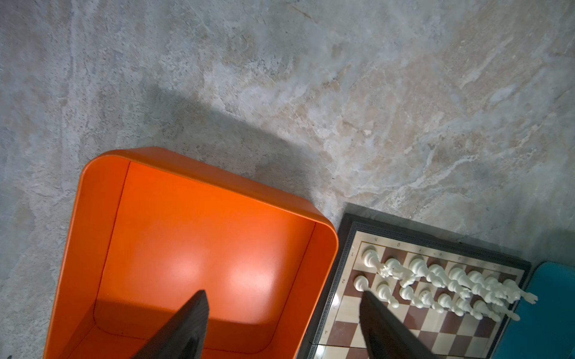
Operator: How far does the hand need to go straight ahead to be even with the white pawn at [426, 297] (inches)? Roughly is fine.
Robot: About 4 in
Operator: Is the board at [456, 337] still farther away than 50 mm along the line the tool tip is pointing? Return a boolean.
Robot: True
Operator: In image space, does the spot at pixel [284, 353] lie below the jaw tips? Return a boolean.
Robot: True
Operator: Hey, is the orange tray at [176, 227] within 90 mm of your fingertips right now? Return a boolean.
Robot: False
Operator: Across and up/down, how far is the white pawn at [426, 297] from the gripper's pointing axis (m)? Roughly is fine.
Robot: 0.17 m right, 0.13 m down
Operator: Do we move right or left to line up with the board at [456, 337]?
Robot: Right
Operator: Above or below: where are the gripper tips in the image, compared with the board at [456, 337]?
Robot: Above
